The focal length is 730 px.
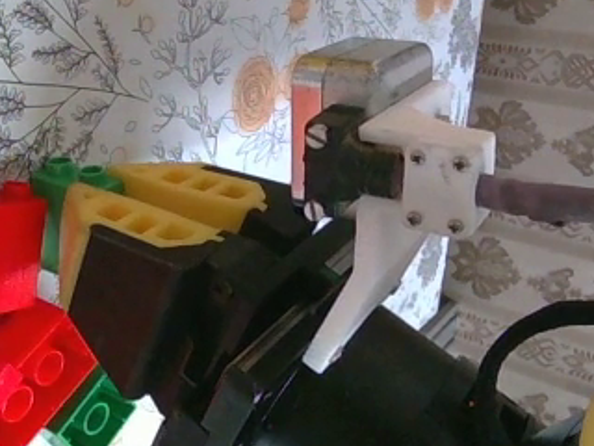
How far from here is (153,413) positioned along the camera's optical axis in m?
0.357

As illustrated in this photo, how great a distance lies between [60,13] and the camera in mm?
244

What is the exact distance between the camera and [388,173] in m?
0.165

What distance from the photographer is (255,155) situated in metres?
0.376

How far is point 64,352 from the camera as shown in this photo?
0.851ft

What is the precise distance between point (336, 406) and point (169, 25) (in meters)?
0.174

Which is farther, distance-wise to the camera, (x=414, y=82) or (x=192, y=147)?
(x=192, y=147)

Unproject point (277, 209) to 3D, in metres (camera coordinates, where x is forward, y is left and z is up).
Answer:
(0.233, 0.007, 0.005)

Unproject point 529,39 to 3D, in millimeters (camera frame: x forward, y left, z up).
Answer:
(669, -214, 169)

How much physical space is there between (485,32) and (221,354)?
0.568 metres

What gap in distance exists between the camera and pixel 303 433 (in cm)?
20.2

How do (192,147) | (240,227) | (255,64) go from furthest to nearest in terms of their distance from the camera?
(255,64), (192,147), (240,227)

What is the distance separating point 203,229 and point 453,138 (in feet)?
0.279

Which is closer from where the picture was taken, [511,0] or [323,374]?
[323,374]

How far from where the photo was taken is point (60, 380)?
26.0cm

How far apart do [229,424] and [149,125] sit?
0.155m

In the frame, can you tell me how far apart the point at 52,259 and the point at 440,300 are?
57.8 cm

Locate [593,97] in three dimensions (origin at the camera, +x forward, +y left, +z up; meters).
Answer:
(0.655, -0.263, 0.113)

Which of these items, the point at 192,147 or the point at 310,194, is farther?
the point at 192,147

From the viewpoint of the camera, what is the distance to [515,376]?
0.781m

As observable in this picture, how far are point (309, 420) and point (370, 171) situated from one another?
0.243 feet

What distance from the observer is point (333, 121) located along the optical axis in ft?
0.547

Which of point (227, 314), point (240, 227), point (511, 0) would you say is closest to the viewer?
point (227, 314)
